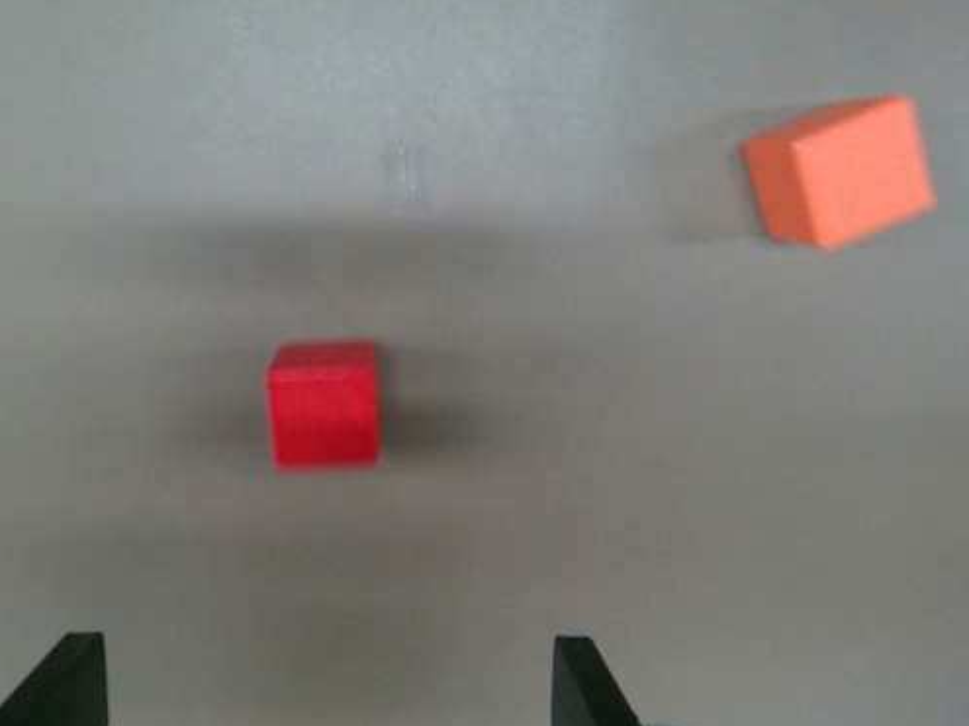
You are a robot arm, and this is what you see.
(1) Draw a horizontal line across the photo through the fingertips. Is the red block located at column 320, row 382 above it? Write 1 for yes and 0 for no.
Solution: 1.
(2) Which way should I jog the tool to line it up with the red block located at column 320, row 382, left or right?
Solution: Relative to the end effector, the red block located at column 320, row 382 falls on the left.
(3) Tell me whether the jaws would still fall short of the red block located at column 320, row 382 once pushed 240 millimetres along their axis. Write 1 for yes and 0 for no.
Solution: 0
